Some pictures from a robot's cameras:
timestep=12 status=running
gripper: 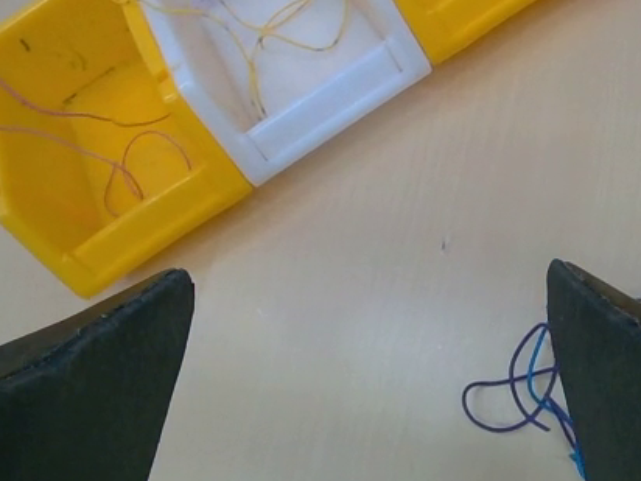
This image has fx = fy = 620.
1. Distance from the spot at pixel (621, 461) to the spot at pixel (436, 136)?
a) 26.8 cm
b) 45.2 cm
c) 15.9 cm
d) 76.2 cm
a)
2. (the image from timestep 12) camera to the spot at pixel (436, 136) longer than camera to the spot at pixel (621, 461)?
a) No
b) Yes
b)
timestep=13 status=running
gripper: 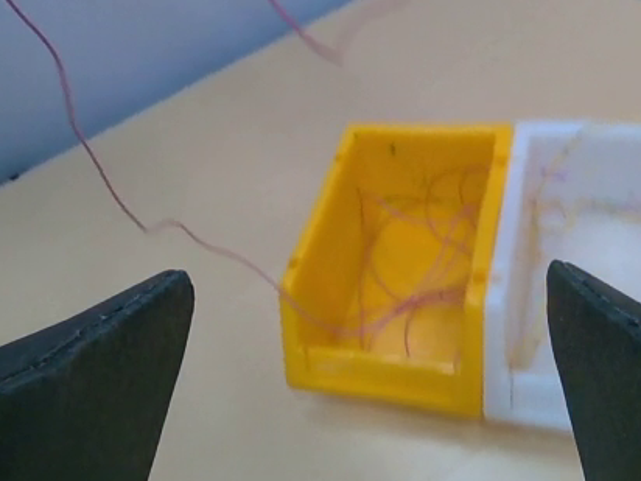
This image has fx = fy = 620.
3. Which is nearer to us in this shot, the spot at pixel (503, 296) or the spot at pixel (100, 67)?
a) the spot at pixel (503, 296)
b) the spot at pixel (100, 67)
a)
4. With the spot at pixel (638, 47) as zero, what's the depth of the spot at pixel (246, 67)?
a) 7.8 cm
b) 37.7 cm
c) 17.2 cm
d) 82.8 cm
c)
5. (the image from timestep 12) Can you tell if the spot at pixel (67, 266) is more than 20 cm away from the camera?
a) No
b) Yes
b)
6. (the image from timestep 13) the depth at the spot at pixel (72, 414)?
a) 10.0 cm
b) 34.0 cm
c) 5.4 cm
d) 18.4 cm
a)
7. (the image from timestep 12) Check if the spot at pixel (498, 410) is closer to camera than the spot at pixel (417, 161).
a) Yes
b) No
a)
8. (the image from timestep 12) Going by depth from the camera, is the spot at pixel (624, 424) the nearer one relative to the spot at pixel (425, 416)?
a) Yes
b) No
a)
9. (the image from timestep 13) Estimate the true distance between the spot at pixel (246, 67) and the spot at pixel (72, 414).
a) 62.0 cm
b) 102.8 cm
a)
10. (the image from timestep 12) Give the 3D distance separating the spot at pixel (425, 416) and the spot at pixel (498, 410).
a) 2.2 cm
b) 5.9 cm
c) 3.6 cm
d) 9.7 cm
c)
